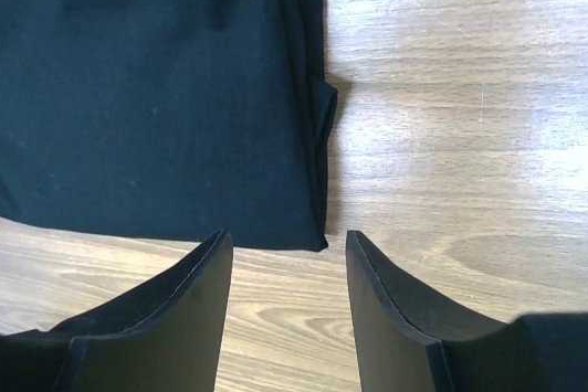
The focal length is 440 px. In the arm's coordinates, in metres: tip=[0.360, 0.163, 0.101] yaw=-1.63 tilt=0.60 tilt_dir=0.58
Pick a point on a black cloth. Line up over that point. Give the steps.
Black cloth: pixel (140, 93)
Spot straight below the gripper: (356, 159)
Gap right in the picture: about -0.110 m
Gap up in the picture: about 0.033 m
Picture right, in the arm's axes = (cos(yaw), sin(yaw)) = (cos(-1.63), sin(-1.63)) = (-0.059, -0.998)
Picture up, in the arm's axes = (-sin(yaw), cos(yaw)) = (0.998, -0.059)
Move = gap right * picture right + gap up * picture up = -0.110 * (-0.059, -0.998) + 0.033 * (0.998, -0.059) = (0.039, 0.108) m
Target = tip + move = (0.360, 0.163) + (0.039, 0.108) = (0.399, 0.271) m
Distance to move = sqrt(0.039^2 + 0.108^2) = 0.115 m
Lined up already (within 0.02 m)? 0.115 >= 0.02, so no
